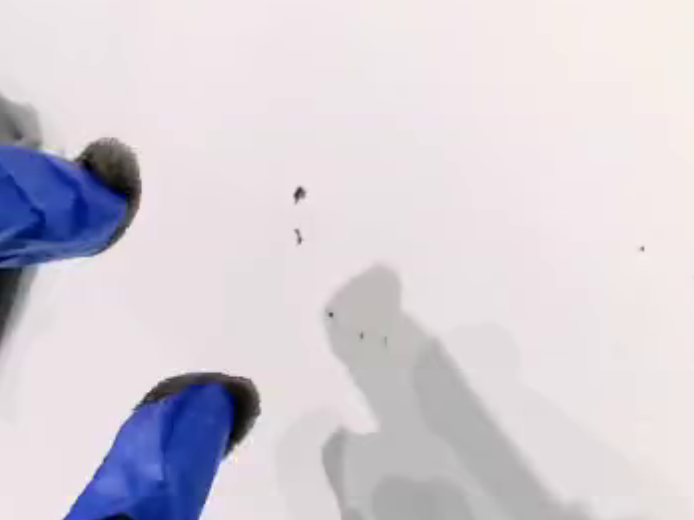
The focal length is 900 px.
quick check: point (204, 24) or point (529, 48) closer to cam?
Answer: point (529, 48)
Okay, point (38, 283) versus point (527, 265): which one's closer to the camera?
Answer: point (527, 265)
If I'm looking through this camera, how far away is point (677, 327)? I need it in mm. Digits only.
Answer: 107
